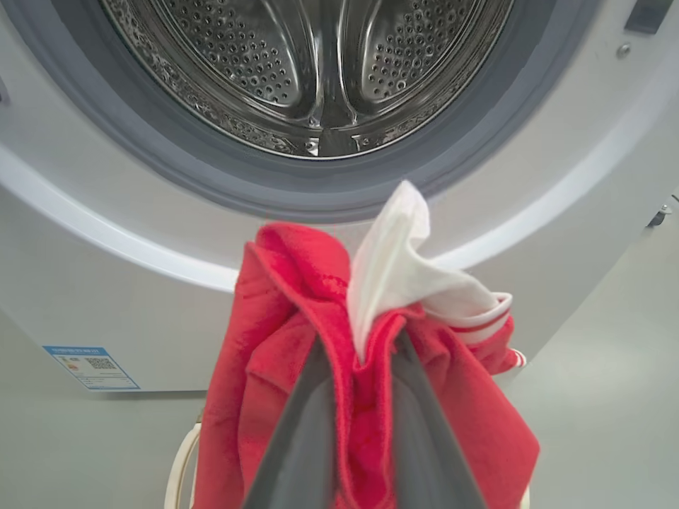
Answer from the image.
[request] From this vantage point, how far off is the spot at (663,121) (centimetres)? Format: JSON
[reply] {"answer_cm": 21.9}
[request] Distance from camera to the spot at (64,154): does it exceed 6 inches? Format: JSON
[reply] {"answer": true}
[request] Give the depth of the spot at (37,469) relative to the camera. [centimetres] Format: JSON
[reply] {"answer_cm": 34.7}
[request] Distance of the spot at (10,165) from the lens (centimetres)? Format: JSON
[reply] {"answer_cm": 24.5}
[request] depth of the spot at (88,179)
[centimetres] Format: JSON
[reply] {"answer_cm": 26.0}
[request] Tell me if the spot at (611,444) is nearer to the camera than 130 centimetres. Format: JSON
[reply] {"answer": true}
